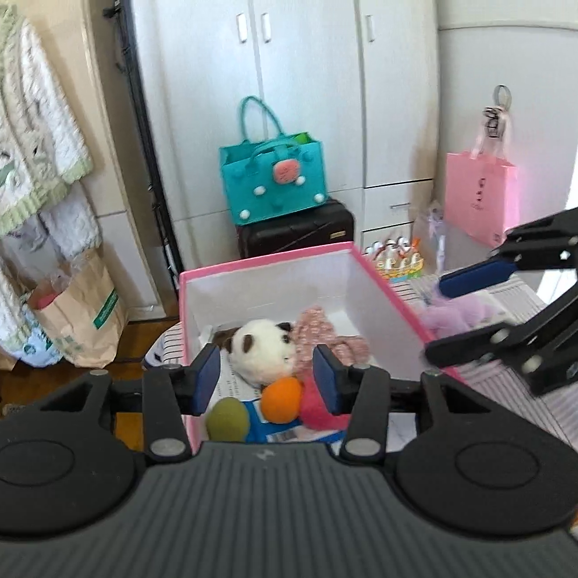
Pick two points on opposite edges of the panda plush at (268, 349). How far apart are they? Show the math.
True size: about 6.8 cm
Edge pixels: (230, 362), (293, 342)
Apparent size = sqrt((293 - 230)^2 + (362 - 342)^2) = 66 px
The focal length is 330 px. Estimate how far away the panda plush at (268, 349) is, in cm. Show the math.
Distance from the camera = focal length * true size / apparent size = 330 * 6.8 / 66 = 34.0 cm
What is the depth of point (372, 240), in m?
1.308
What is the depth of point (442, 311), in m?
0.348
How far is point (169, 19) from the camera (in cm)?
72.0
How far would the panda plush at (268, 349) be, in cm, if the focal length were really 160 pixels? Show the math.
Distance from the camera = focal length * true size / apparent size = 160 * 6.8 / 66 = 16.5 cm
